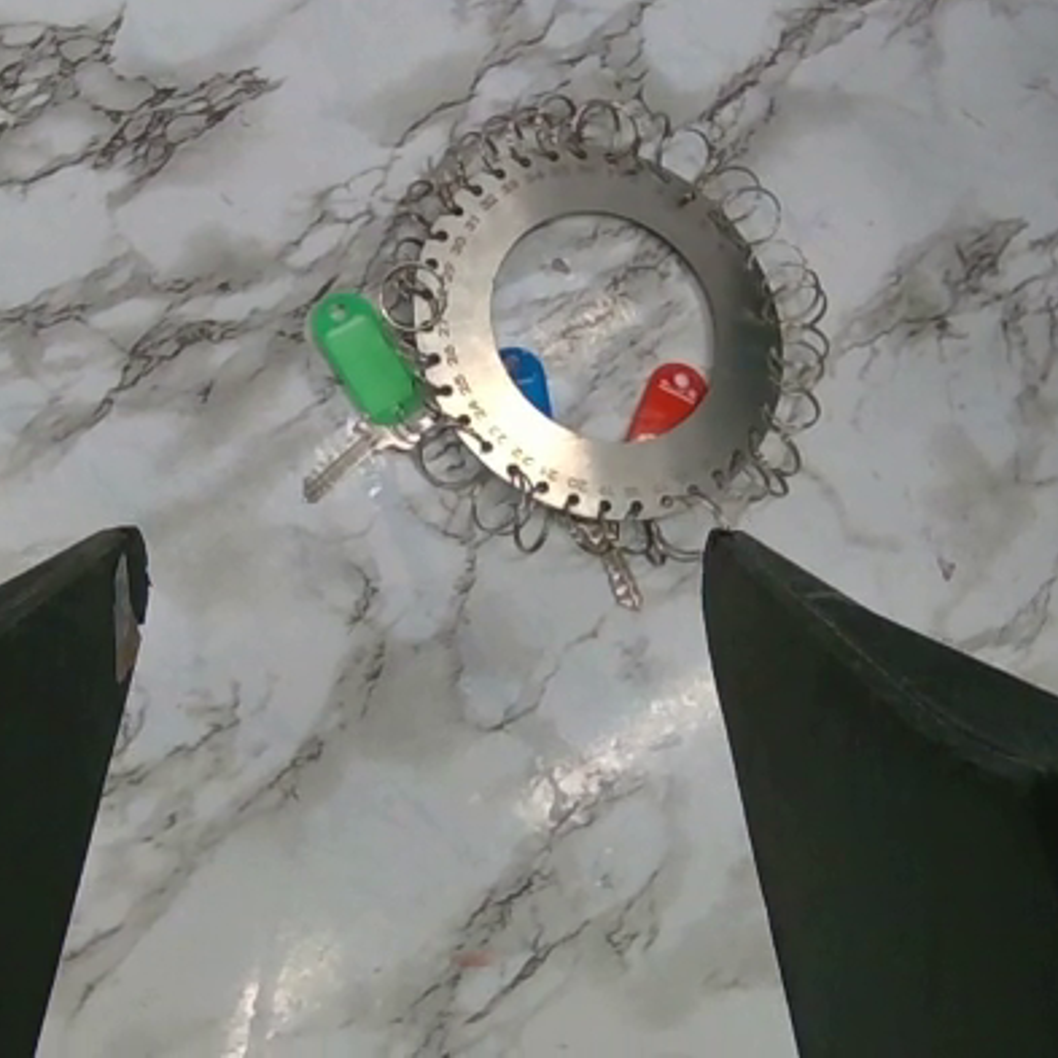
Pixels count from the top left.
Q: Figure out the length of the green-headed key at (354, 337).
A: close to 4.9 cm
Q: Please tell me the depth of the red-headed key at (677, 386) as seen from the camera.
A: I'd say 37.9 cm.
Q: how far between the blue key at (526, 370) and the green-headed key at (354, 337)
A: approx 6.0 cm
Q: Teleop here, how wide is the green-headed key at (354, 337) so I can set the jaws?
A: It's about 2.3 cm across.
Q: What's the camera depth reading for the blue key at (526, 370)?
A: It's about 36.2 cm away.
